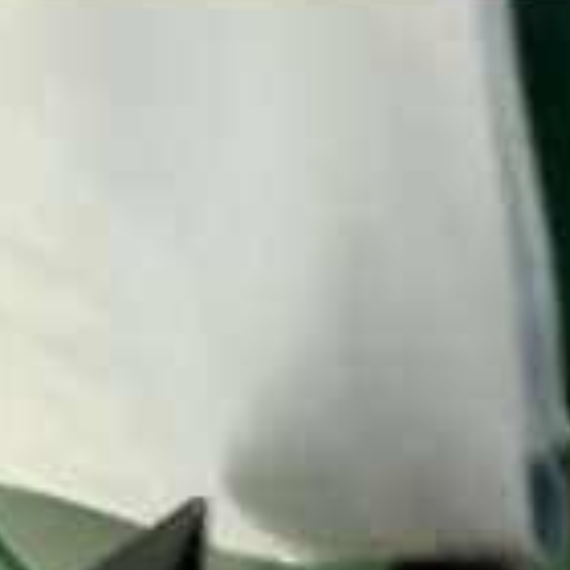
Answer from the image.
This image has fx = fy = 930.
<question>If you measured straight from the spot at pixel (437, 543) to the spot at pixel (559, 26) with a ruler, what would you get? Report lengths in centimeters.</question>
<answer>I'd say 7.5 cm.</answer>
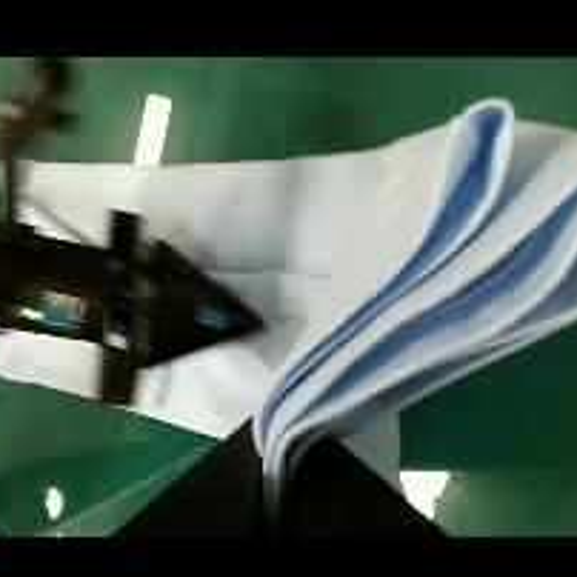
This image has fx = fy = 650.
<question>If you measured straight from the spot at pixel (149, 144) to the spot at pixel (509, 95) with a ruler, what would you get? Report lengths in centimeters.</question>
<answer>I'd say 27.6 cm.</answer>
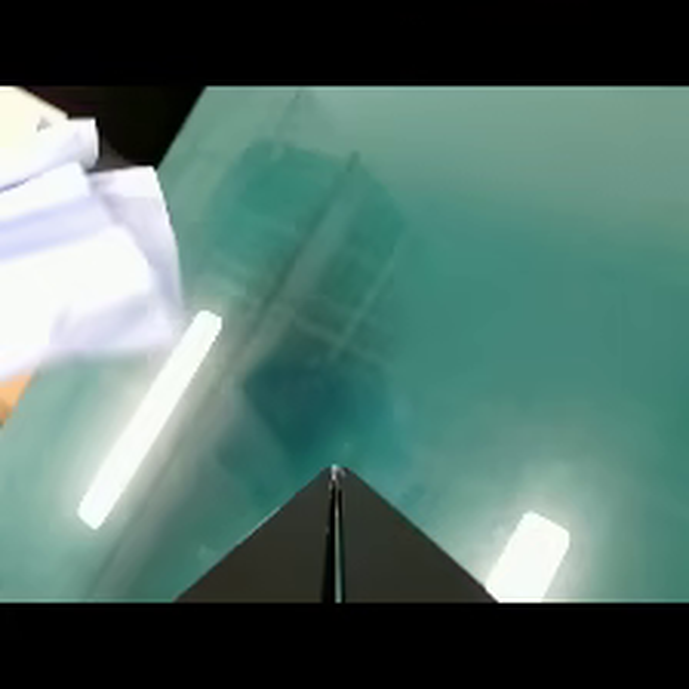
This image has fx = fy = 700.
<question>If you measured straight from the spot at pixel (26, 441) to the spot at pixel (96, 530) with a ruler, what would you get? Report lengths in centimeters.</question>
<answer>I'd say 19.2 cm.</answer>
